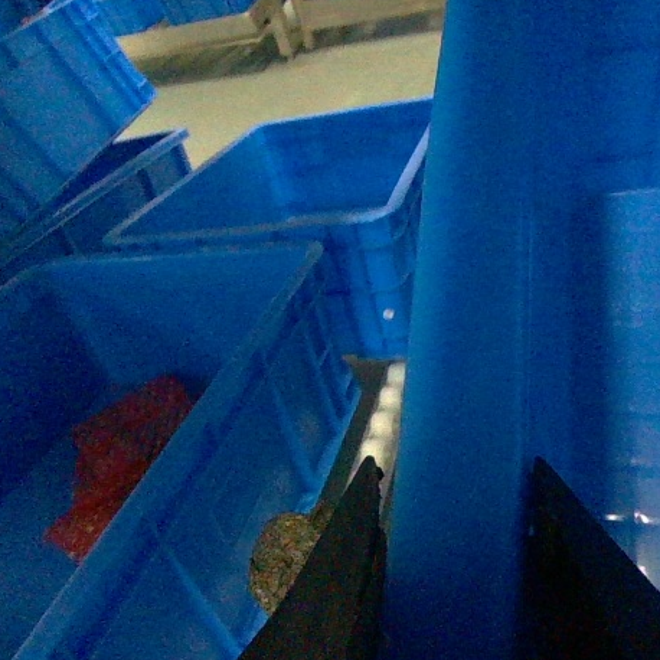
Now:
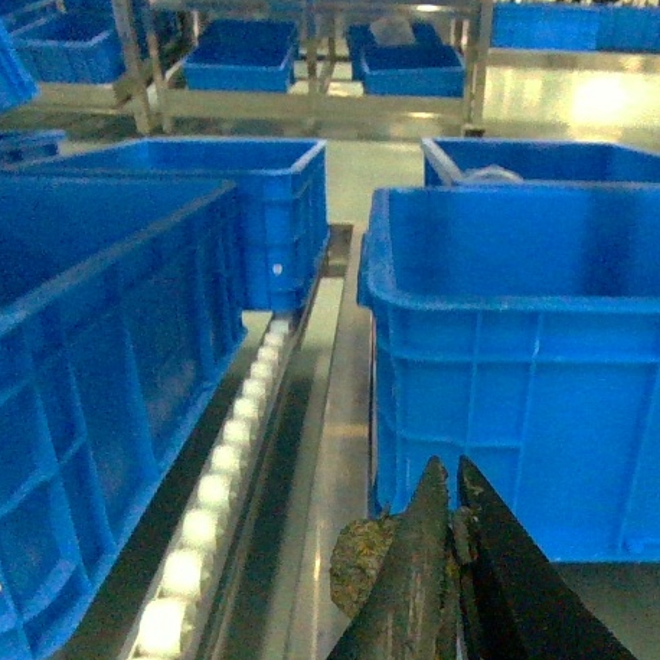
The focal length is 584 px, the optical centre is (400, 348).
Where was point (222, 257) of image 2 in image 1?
[312, 346]
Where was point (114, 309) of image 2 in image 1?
[151, 557]
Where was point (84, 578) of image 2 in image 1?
out of view
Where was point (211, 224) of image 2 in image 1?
[289, 326]
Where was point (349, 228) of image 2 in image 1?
hidden
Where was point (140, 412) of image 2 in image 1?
[211, 619]
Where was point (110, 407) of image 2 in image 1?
[166, 653]
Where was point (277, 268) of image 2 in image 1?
[387, 313]
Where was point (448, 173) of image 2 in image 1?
hidden
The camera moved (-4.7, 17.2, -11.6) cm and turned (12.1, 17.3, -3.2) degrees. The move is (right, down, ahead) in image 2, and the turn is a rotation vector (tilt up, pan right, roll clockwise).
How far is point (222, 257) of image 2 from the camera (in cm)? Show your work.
In image 1: (312, 346)
Lens distortion: small
With the camera's turn undone = (312, 346) rotated by (-12.1, -17.3, 3.2) degrees = (108, 467)
Parallax in y = 467 - 257 = 210 px
Pixels from centre = 467 - 348 = 119 px
Depth = (focal length × move down - pixels from centre × move ahead) / parallax = (584 × 17.2 - 119 × (-11.6)) / 210 = (10044.8 - (-1380.4)) / 210 = 11425.2 / 210 = 54.4 cm
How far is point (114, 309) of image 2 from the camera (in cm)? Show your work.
In image 1: (151, 557)
Lens distortion: small
With the camera's turn undone = (151, 557) rotated by (-12.1, -17.3, 3.2) degrees = (-170, 755)
Parallax in y = 755 - 309 = 446 px
Pixels from centre = 755 - 348 = 407 px
Depth = (focal length × move down - pixels from centre × move ahead) / parallax = (584 × 17.2 - 407 × (-11.6)) / 446 = (10044.8 - (-4721.2)) / 446 = 14766 / 446 = 33.1 cm
